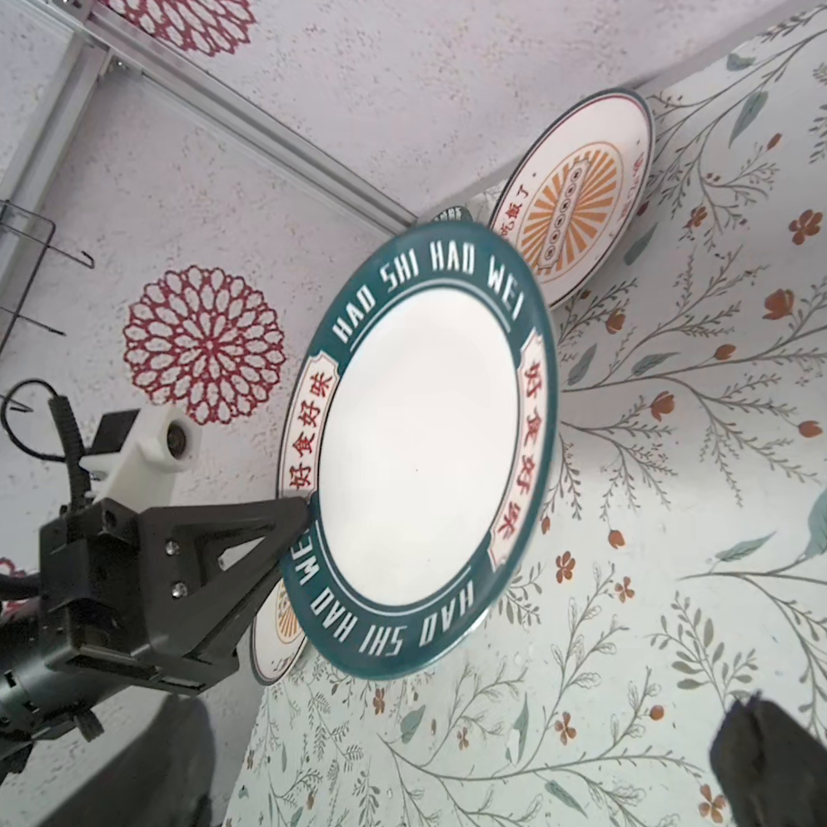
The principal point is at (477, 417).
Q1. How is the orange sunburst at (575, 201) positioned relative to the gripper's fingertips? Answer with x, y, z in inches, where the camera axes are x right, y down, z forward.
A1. 3.0, -8.1, 13.5

